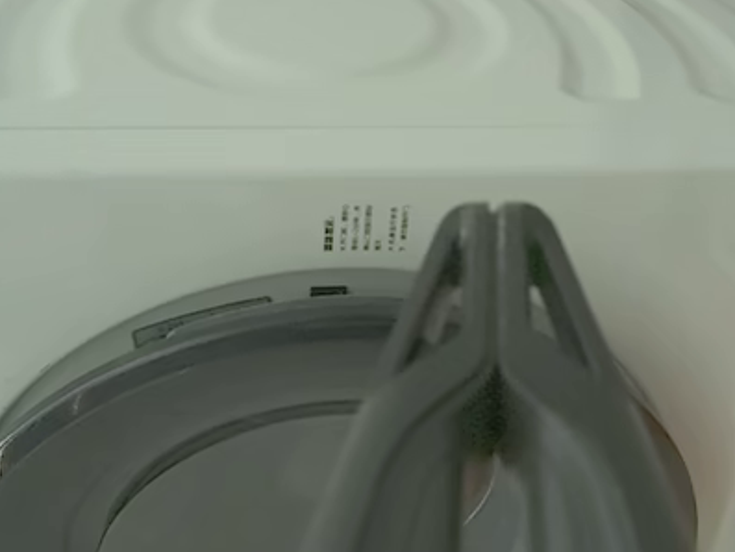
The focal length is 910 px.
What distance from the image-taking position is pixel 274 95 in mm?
452

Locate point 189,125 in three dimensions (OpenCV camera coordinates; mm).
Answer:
(-82, -71, 431)

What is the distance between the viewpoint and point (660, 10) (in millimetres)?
573

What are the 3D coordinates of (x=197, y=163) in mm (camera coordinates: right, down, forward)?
(-74, -50, 410)

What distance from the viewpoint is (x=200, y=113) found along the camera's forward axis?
0.436m

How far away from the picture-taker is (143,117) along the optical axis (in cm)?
43.0

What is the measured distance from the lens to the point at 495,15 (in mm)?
545

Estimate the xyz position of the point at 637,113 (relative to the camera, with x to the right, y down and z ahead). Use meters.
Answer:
(0.139, -0.082, 0.454)

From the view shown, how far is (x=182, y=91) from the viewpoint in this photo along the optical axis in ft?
1.480

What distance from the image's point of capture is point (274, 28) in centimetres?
51.0

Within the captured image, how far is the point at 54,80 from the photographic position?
455 millimetres

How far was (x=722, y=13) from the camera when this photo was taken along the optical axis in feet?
1.861
